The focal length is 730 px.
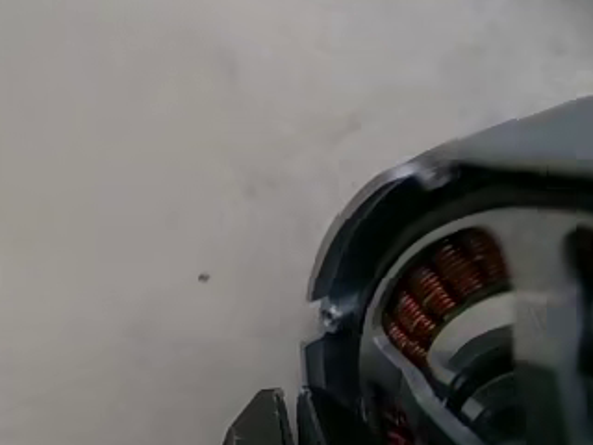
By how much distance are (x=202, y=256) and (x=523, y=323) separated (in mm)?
55

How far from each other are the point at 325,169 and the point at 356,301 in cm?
3.8

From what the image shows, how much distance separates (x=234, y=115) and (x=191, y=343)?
0.135 ft

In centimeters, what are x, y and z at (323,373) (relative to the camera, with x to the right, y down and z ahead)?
(0.4, 2.1, 9.9)

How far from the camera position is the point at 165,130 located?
122mm

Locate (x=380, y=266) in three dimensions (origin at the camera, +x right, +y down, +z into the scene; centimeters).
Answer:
(1.0, 0.5, 9.1)

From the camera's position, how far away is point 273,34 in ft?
0.446

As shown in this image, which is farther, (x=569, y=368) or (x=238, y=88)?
(x=238, y=88)

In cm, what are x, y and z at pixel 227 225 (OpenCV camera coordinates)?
(-1.1, 0.1, 11.8)

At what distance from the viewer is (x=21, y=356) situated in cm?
10.0

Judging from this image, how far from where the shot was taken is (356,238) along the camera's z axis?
0.297 feet

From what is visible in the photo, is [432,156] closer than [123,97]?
Yes

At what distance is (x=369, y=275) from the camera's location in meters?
0.092

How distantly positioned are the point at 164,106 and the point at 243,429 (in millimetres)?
60

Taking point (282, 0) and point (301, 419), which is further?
point (282, 0)

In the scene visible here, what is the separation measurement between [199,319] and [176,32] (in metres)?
0.052

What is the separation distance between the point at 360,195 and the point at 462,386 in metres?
0.026

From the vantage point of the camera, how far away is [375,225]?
0.087 metres

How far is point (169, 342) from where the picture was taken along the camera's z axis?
0.351 feet

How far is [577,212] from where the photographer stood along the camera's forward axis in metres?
0.068

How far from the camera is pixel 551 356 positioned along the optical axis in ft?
0.229

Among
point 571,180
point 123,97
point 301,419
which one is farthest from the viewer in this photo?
point 123,97

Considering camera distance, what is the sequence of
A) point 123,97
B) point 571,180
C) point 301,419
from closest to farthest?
point 571,180 → point 301,419 → point 123,97
